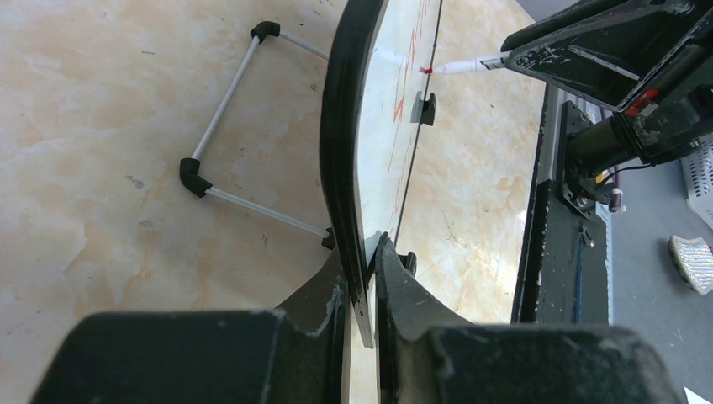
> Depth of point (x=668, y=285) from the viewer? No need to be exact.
52 centimeters from the camera.
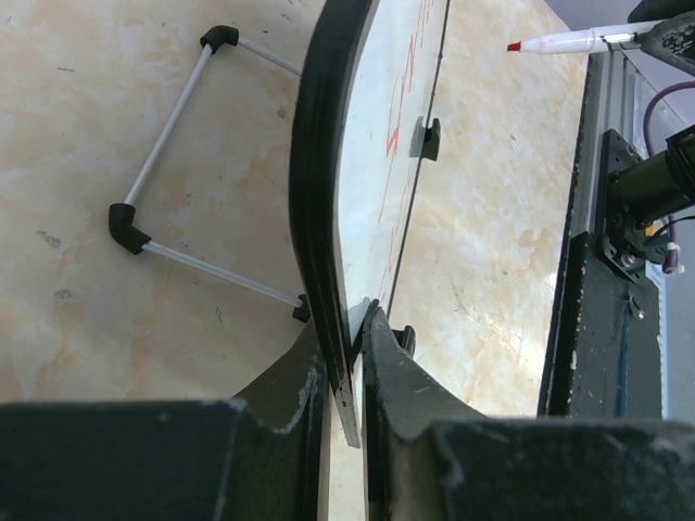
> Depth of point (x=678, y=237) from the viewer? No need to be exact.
57 centimeters from the camera.
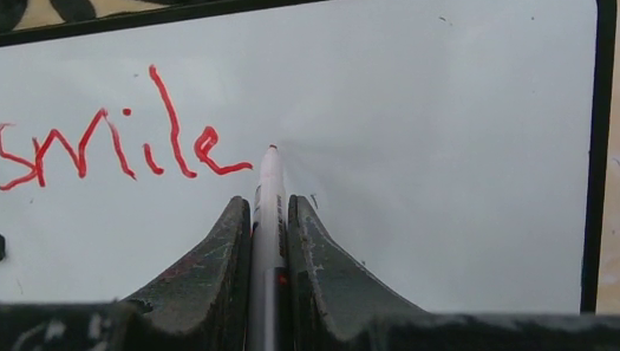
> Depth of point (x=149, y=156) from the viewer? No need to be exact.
22 centimeters from the camera.
